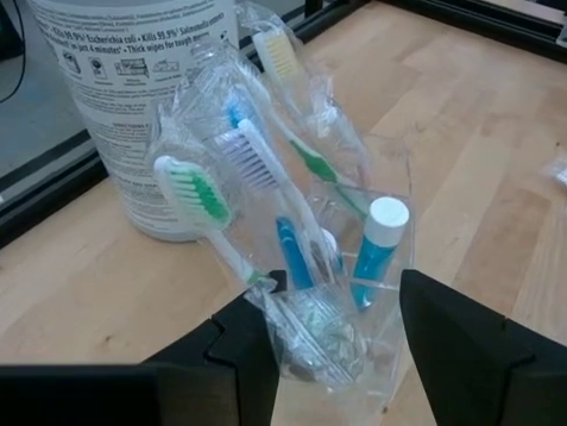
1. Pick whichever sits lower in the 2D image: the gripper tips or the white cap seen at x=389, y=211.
In the 2D image, the gripper tips appear lower than the white cap seen at x=389, y=211.
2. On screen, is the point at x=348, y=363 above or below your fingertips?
The point at x=348, y=363 appears below the fingertips in the image.
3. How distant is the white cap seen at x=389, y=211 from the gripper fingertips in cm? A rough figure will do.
I estimate 12 cm.
